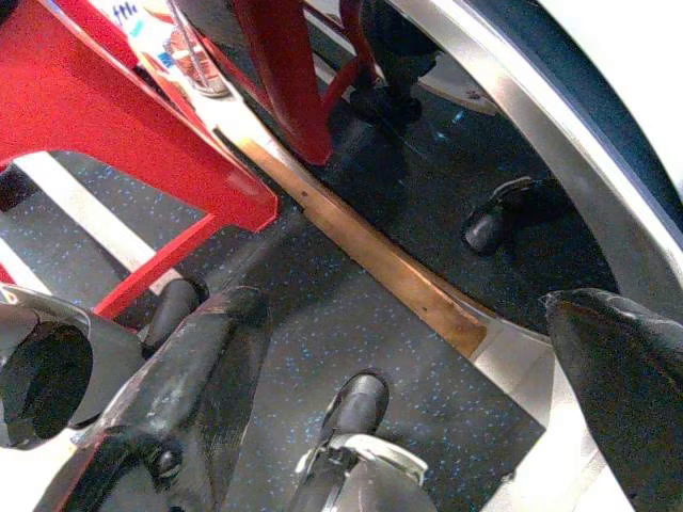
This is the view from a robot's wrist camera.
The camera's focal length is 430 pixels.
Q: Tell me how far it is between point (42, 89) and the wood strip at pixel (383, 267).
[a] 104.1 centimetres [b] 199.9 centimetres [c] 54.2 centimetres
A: c
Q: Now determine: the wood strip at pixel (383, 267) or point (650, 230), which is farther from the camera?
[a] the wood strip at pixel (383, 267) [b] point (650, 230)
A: a
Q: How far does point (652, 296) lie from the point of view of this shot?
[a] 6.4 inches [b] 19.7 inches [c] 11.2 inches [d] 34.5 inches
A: a
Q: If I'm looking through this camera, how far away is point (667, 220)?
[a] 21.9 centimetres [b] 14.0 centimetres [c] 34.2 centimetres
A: b
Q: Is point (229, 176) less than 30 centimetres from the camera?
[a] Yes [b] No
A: b
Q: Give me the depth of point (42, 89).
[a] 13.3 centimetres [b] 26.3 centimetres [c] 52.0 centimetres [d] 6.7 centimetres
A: b
